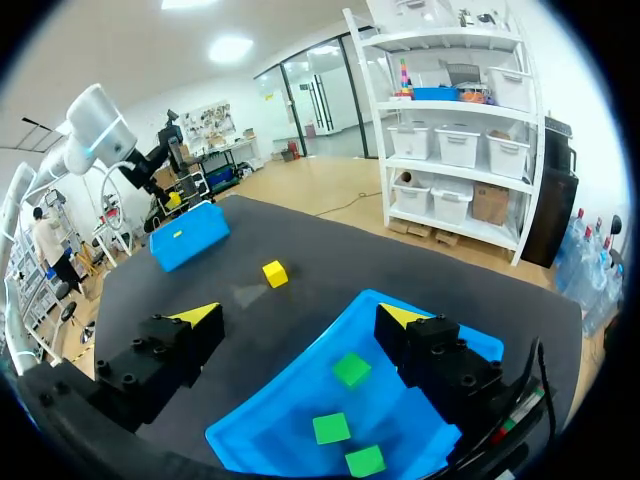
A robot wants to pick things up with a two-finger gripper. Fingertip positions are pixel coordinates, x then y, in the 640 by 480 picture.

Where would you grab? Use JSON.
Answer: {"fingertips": [[263, 284], [289, 271]]}

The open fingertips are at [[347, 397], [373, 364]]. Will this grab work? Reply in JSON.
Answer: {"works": true}

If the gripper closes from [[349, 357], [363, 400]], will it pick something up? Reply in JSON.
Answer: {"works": false, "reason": "blocked"}

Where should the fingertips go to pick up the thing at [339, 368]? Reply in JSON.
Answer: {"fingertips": [[338, 396], [372, 359]]}

